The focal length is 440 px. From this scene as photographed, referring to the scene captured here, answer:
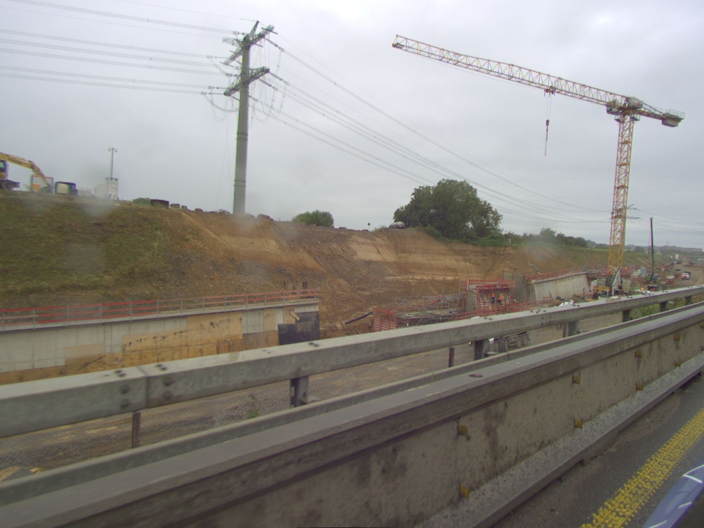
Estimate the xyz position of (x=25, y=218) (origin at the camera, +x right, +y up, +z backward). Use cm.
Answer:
(-3006, 400, -3979)

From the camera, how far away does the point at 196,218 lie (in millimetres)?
59423

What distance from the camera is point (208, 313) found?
125ft

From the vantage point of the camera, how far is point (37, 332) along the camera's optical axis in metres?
30.3

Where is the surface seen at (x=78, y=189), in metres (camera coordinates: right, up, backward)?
(-32.30, 8.45, -51.04)

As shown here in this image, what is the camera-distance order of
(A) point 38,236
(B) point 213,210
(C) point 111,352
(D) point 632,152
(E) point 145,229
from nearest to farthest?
(C) point 111,352, (A) point 38,236, (E) point 145,229, (B) point 213,210, (D) point 632,152

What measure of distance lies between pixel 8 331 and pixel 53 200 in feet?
61.9

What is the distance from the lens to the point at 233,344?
39.2m

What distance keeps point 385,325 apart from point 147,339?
26.9m

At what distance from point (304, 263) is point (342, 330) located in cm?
1576

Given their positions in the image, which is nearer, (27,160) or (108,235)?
(108,235)

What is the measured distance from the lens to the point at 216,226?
62.1 meters

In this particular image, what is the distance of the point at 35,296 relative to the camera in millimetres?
33279

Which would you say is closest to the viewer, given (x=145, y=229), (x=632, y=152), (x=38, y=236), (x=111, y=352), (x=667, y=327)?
(x=667, y=327)

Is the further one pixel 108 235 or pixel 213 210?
pixel 213 210

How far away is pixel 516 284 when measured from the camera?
235 feet

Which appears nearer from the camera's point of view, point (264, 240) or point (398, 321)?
point (398, 321)

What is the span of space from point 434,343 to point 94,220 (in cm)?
3685

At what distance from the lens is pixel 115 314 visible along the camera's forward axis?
33.0m

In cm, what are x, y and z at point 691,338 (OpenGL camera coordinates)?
(444, -94, -579)

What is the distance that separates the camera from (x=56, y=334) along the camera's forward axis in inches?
1219

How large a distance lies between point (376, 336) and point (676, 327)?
160 feet

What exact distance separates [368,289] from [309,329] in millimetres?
27303
